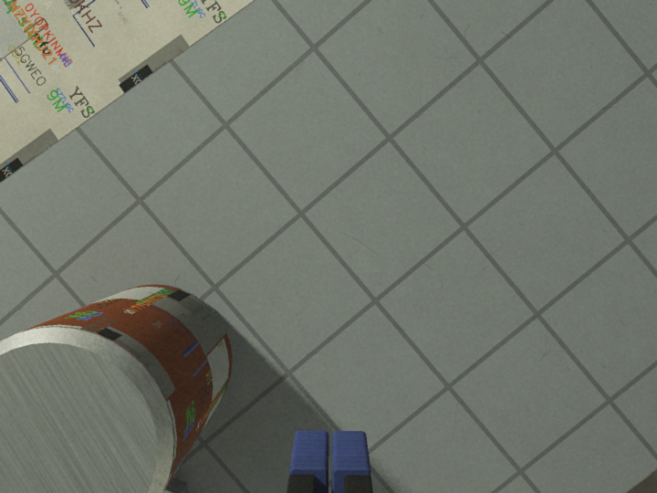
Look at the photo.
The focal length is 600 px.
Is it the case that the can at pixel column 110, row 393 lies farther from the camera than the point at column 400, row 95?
No
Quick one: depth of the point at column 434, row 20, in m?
0.284 m
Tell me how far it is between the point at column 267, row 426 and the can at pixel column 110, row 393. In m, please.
0.127 m
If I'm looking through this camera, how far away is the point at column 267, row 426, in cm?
30.0 cm
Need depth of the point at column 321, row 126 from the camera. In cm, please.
28.9 cm
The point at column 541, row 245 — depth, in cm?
29.0 cm
